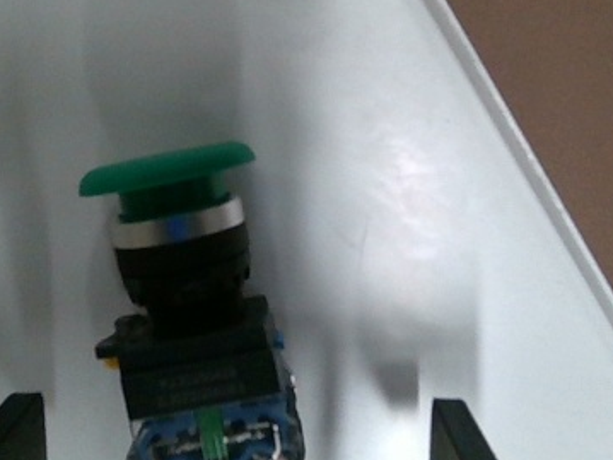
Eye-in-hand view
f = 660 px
Q1. Quick one: in the hand's frame, is the green cap up or down from the tool line, and how far? (Unit: centimeters) Tell me briefly.
A1. The green cap is 6.0 cm up.

Q2. Where is the green cap left-right relative to the gripper fingers, and how far? (Unit: centimeters) Tell me briefly.
A2. Best guess: 1.5 cm left.

